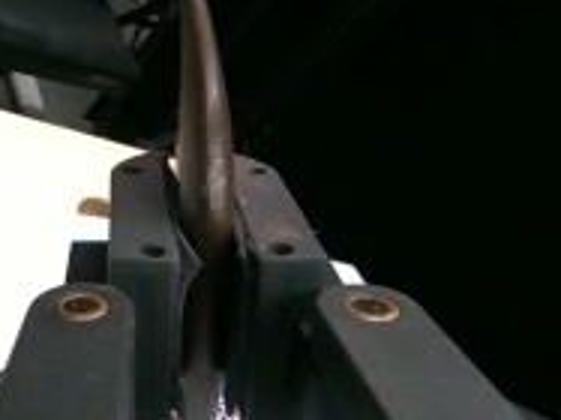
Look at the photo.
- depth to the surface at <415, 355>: 7 cm
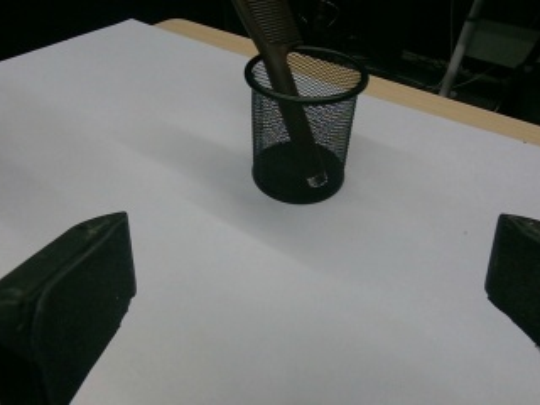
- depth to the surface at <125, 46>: 52 cm
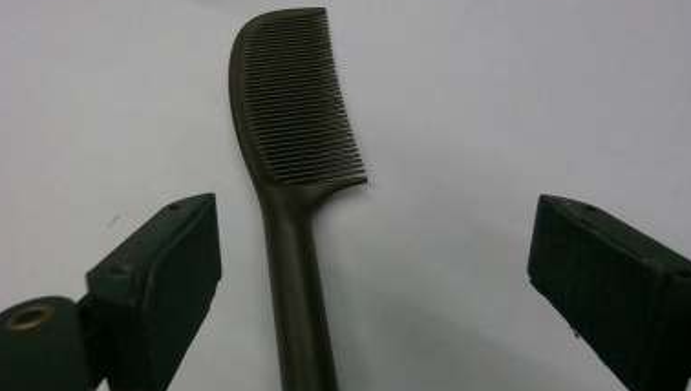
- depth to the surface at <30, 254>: 16 cm
